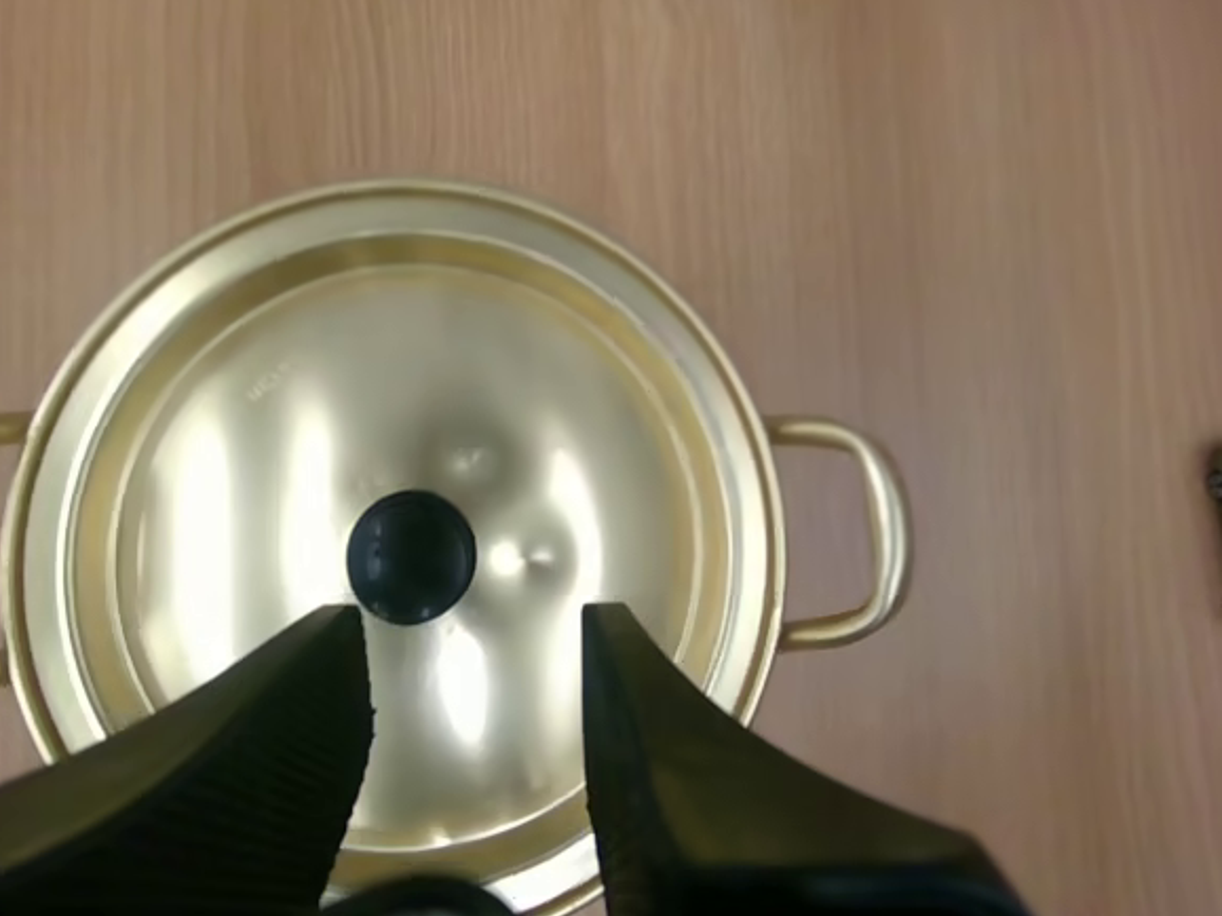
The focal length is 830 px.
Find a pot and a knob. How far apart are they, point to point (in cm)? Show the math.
Pot: at (891, 537), depth: about 18.0 cm
Knob: at (414, 556), depth: about 16.7 cm
Offset across the image: about 10.2 cm
Depth offset = 18.0 - 16.7 = 1.3 cm
Distance = sqrt(offset across the image^2 + depth offset^2) = sqrt(10.2^2 + 1.3^2) = 10.3 cm
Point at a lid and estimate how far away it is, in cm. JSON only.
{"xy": [568, 387], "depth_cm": 19.6}
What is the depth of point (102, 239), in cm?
25.0
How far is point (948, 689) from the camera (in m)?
0.273
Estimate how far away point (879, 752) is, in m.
0.267
